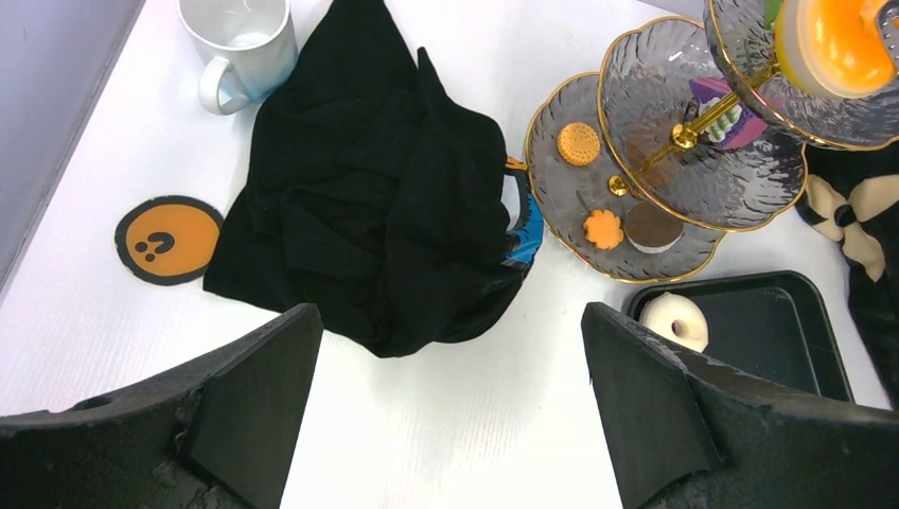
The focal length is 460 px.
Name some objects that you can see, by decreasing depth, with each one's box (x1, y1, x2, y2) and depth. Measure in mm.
- black cloth: [797, 143, 899, 408], 514 mm
- black rectangular tray: [624, 271, 853, 402], 503 mm
- orange round cookie: [557, 122, 600, 166], 496 mm
- orange flower-shaped cookie: [584, 210, 624, 250], 472 mm
- brown and white cookie: [624, 201, 684, 254], 461 mm
- white donut: [640, 293, 709, 353], 451 mm
- orange paw print coaster: [114, 196, 224, 286], 402 mm
- black cloth: [204, 0, 529, 356], 391 mm
- purple toy pastry: [689, 77, 768, 151], 381 mm
- white mug: [178, 0, 298, 115], 372 mm
- orange and white toy: [774, 0, 899, 99], 216 mm

